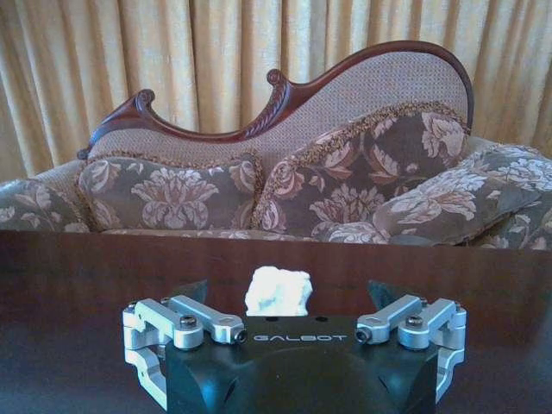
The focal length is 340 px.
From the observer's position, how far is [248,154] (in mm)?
1344

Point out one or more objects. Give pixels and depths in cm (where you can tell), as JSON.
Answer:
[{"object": "crumpled scrap", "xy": [276, 291]}, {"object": "sofa", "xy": [285, 165], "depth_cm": 123.1}]

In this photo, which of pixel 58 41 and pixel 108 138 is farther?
pixel 58 41

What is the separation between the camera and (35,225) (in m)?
1.06

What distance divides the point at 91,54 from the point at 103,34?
0.13m

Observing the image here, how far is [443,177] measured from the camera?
1023mm

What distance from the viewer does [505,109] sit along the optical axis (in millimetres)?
1887

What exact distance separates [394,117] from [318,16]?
92.1 cm

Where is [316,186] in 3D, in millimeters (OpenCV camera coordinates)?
(155, -79, 1200)

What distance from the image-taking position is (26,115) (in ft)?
6.62

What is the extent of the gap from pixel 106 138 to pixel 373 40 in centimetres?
143.8

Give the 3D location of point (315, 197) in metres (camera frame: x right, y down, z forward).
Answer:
(0.151, -0.040, 1.197)

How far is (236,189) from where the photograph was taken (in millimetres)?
1287

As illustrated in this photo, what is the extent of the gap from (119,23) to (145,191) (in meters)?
1.16

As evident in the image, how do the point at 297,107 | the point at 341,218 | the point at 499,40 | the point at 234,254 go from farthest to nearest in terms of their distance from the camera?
1. the point at 499,40
2. the point at 297,107
3. the point at 341,218
4. the point at 234,254

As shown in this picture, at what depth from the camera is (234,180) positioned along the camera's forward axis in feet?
4.23

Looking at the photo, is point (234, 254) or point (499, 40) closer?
point (234, 254)

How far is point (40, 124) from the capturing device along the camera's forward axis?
6.706ft
